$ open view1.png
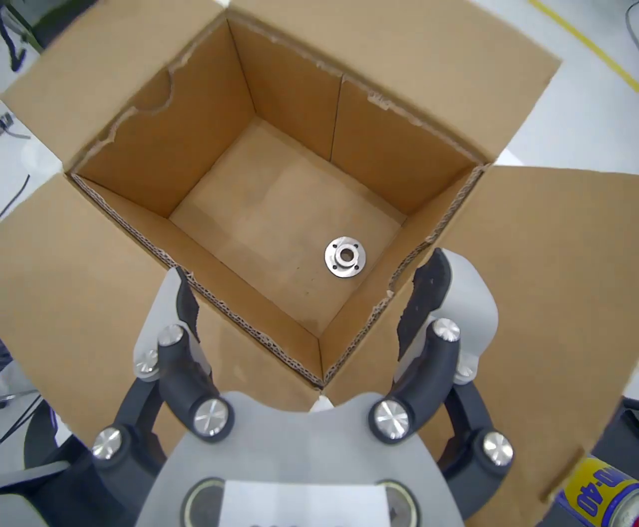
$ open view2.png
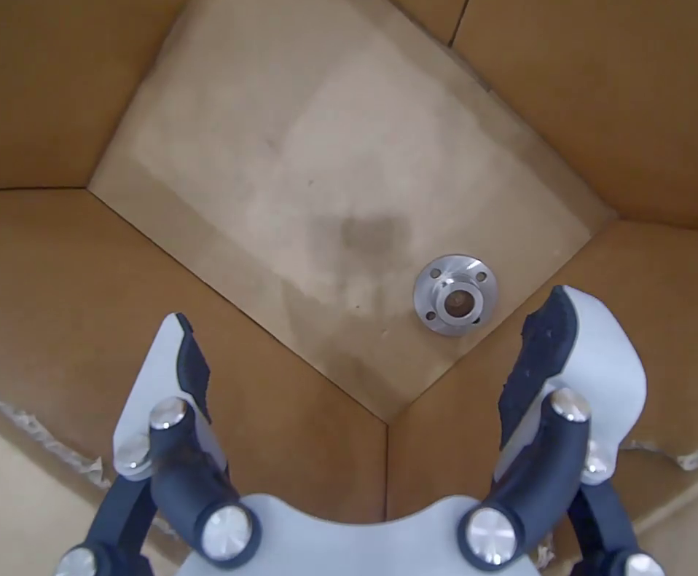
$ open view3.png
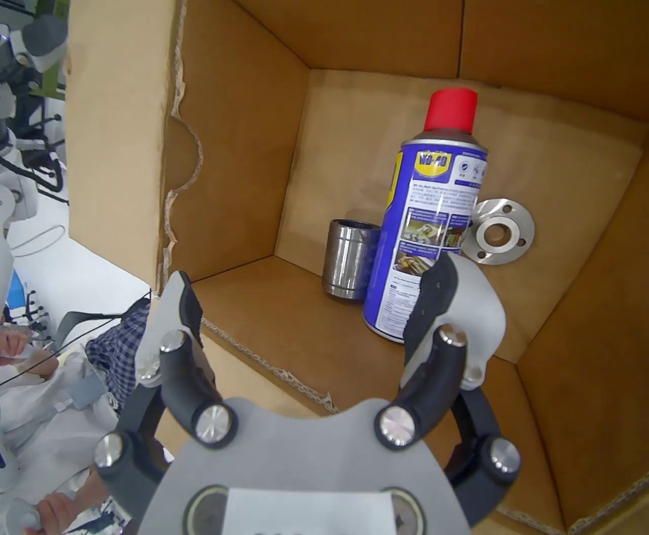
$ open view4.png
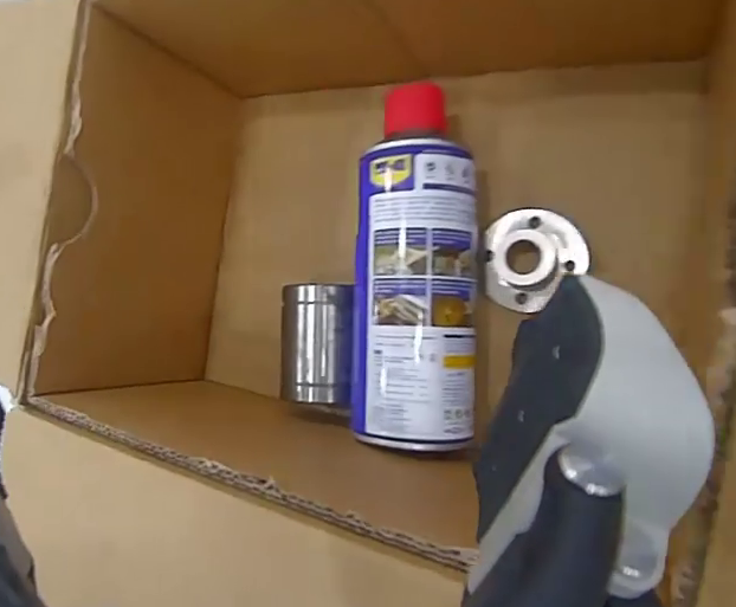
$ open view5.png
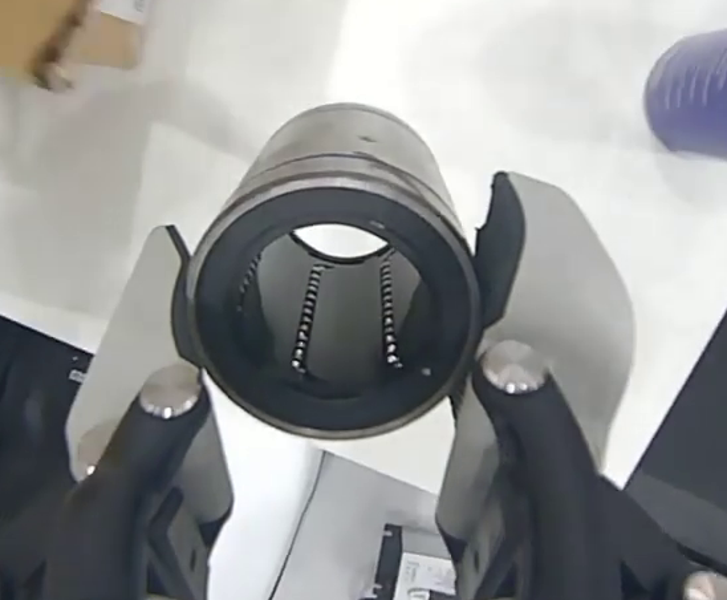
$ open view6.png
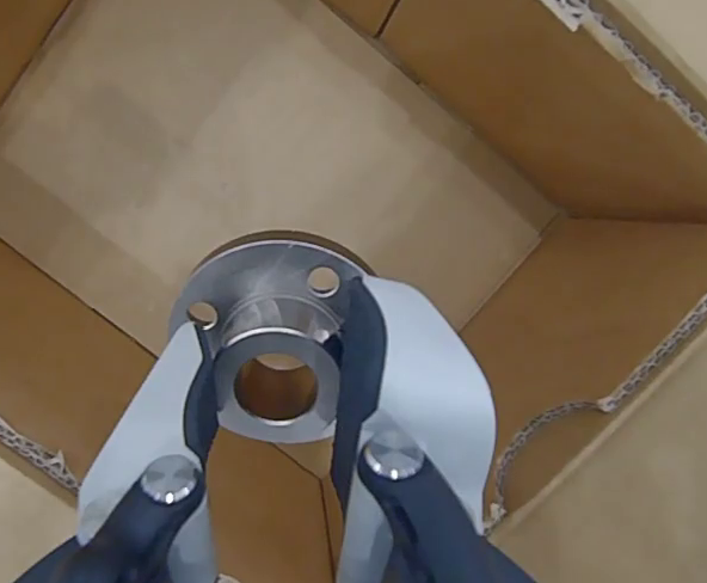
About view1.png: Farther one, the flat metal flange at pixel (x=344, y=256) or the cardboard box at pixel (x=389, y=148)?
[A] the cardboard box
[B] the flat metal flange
B
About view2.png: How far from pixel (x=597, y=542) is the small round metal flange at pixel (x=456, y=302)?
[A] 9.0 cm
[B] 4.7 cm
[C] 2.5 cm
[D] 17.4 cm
D
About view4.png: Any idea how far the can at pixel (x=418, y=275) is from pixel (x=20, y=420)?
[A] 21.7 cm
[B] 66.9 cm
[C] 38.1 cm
A
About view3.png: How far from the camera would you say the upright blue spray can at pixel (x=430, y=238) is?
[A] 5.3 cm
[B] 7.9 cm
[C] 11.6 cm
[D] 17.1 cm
D
